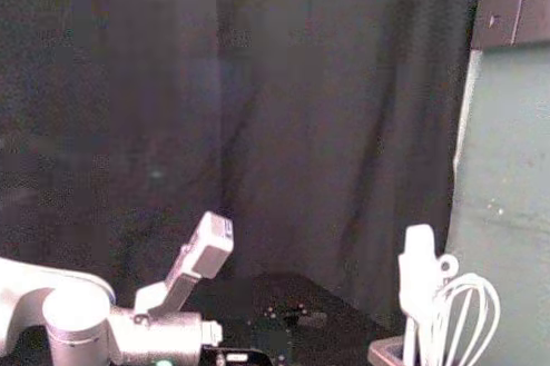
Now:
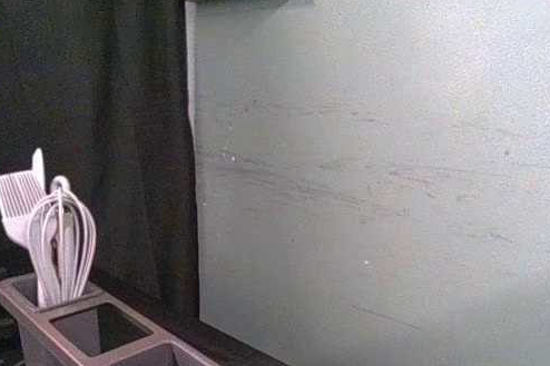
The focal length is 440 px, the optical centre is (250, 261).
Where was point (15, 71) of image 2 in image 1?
[304, 123]
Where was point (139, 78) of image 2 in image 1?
[410, 127]
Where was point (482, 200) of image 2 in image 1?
out of view
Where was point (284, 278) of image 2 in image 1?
[549, 348]
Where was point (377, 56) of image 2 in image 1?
out of view
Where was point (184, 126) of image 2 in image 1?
[447, 174]
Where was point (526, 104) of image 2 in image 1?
out of view
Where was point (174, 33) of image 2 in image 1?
[453, 84]
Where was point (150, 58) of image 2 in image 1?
[424, 108]
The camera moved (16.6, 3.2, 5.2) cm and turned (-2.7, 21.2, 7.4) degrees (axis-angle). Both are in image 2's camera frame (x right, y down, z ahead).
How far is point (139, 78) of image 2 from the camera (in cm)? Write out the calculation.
In image 1: (410, 127)
Lens distortion: small
Without the rotation = (410, 127) rotated by (2.7, -21.2, -7.4) degrees = (223, 103)
Parallax in x = 223 − 139 = 84 px
Pixels from centre = 223 − 250 = -27 px
Depth = (focal length × move right − pixels from centre × move ahead) ÷ parallax = (440 × 16.6 − (-27) × 5.2) ÷ 84 = (7304 − (-140.4)) ÷ 84 = 7444.4 ÷ 84 = 88.6 cm
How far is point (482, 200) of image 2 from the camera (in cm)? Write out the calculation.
In image 1: out of view, so can't triangulate
Depth by eye ≈ 61.3 cm
